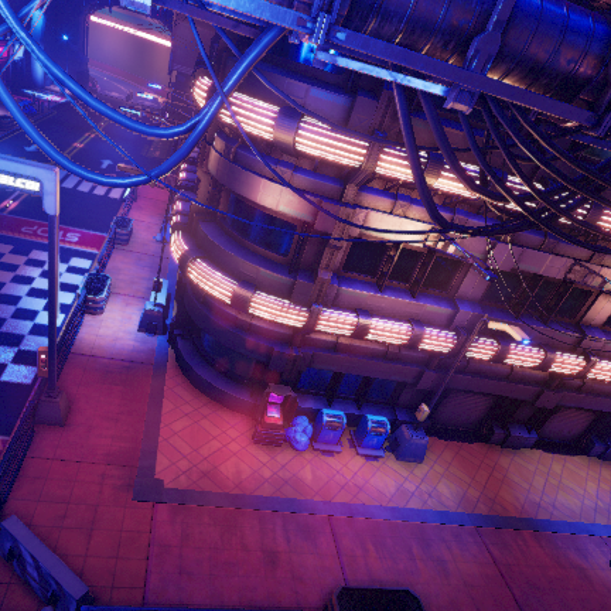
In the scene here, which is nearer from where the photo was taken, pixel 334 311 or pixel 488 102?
pixel 488 102

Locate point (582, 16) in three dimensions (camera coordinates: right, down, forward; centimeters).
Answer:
(420, -439, 807)

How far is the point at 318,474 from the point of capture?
14.0 metres

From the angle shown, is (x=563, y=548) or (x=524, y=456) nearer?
(x=563, y=548)

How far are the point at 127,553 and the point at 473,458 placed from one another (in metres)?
13.0

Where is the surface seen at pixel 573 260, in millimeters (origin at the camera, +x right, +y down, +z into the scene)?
(8042, -1225, 14937)

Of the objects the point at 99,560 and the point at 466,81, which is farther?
the point at 99,560

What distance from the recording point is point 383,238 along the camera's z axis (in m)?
13.3

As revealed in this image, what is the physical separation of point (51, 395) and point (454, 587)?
40.9 feet

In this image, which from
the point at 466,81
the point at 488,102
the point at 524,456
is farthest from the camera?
the point at 524,456

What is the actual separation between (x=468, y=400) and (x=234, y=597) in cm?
1186

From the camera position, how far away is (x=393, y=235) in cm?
1335

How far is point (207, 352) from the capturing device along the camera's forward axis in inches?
641

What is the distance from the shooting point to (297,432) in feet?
48.9

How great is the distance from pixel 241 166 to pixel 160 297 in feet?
27.9

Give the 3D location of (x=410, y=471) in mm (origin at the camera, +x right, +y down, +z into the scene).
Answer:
(3603, 5831, 15582)

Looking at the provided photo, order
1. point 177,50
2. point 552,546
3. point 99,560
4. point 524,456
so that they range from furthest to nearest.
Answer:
point 177,50 > point 524,456 > point 552,546 > point 99,560

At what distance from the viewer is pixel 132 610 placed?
765cm

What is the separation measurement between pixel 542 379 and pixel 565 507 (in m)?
4.60

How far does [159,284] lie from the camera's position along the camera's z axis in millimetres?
17766

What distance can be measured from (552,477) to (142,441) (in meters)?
15.5

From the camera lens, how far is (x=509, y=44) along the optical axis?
782cm

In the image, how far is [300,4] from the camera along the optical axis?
279 inches
